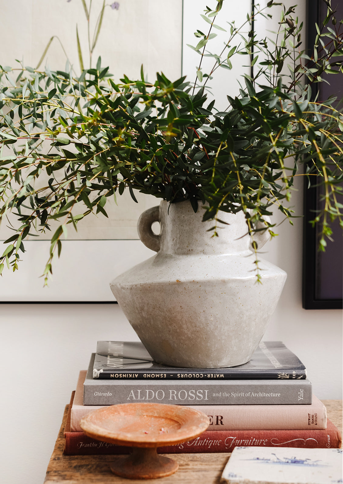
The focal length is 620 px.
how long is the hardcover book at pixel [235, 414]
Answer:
284 mm
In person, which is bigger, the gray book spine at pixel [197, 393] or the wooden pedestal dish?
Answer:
The gray book spine
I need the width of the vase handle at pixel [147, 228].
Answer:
30 mm
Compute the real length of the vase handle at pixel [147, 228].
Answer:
52 mm
